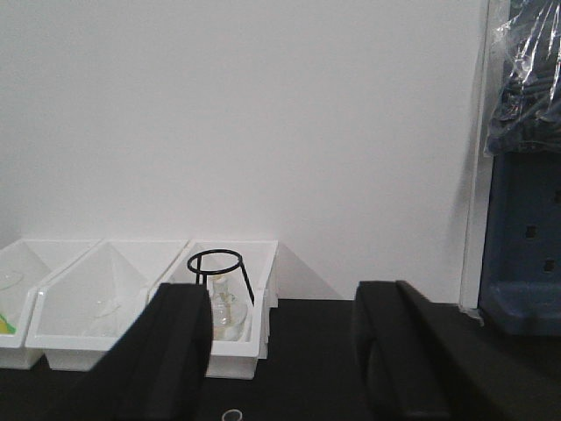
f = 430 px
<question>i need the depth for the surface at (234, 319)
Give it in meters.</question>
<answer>0.65 m</answer>
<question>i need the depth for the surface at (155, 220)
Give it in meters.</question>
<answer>0.77 m</answer>
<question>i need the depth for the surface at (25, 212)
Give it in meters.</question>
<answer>0.79 m</answer>
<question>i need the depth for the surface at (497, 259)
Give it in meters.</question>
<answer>0.69 m</answer>
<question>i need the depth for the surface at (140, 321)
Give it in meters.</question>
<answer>0.10 m</answer>
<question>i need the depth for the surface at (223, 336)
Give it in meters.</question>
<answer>0.64 m</answer>
